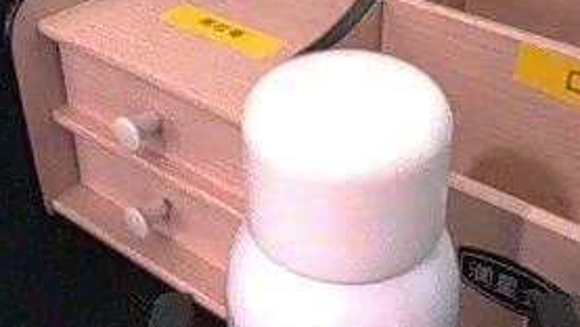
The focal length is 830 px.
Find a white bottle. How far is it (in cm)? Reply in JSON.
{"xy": [344, 275], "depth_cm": 13.5}
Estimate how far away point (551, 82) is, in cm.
24.4
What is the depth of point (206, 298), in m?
0.29
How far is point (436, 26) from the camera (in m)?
0.26
